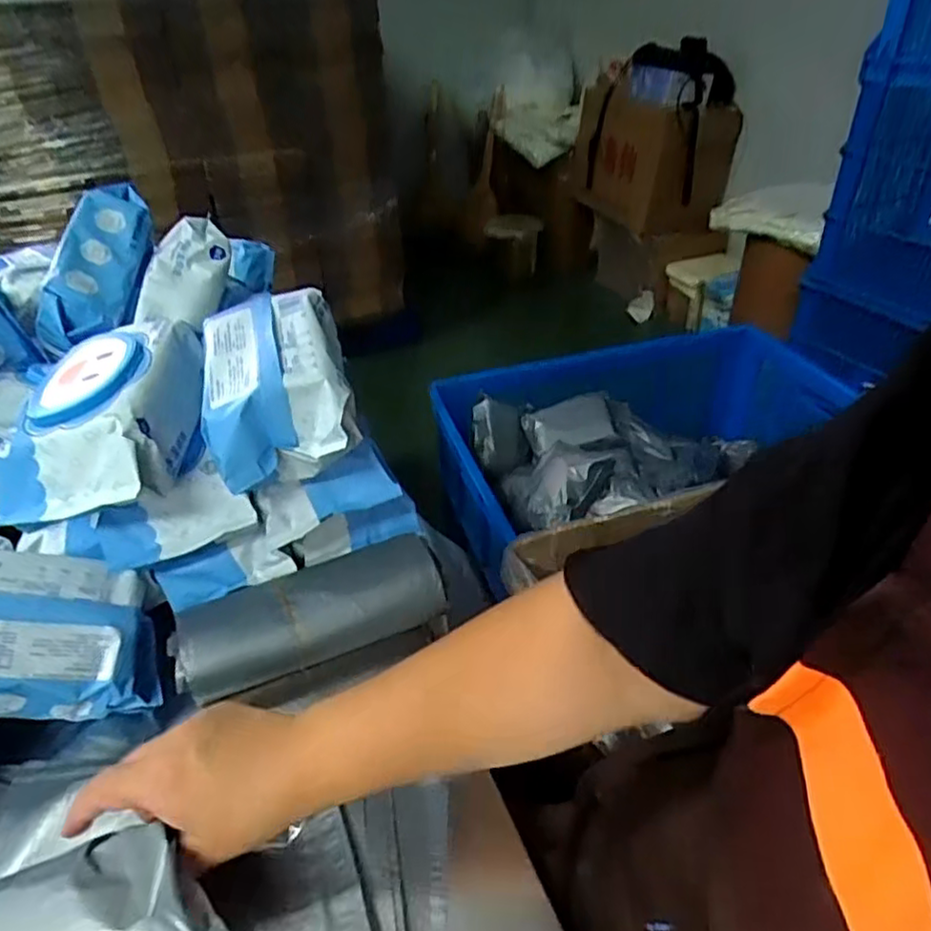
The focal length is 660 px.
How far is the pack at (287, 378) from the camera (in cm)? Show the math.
Edges: (252, 297), (252, 488)
Physical size: about 15.0 cm
Size in pixels = 488 - 297 = 191 px
Depth = focal length * physical size / size in pixels = 660 * 15.0 / 191 = 51.8 cm
